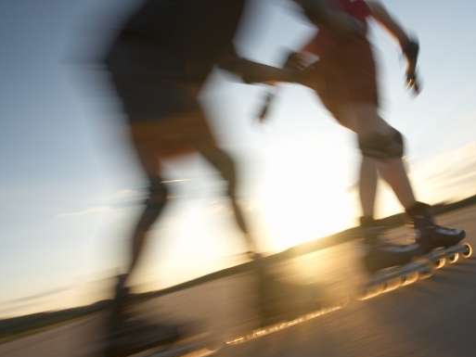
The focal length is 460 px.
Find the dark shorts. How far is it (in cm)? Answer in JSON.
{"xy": [151, 82], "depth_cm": 177.7}
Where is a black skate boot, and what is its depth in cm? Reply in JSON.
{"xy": [135, 329], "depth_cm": 162.7}
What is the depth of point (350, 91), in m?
2.43
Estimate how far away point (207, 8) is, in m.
1.85
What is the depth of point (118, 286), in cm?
170.6
